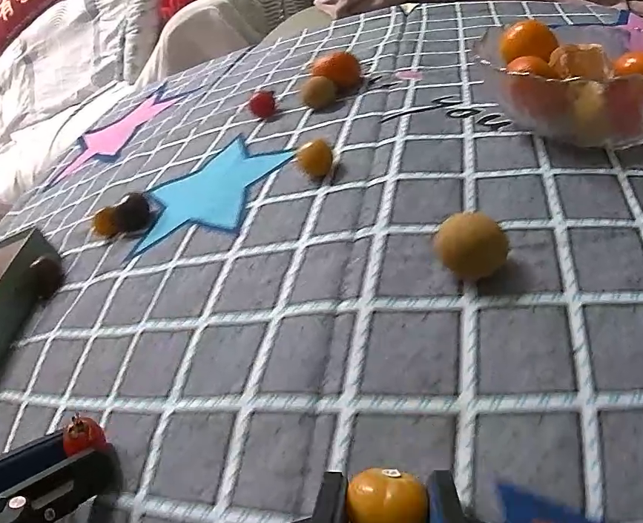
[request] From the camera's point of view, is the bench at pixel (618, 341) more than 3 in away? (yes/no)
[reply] yes
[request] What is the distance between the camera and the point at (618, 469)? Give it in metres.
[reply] around 0.099 m
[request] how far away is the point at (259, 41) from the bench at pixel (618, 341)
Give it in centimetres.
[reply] around 100.6 cm
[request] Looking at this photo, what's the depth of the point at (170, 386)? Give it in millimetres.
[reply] around 181 mm
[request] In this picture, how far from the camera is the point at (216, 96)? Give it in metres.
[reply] around 0.469 m
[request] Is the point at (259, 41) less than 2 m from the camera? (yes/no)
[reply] yes
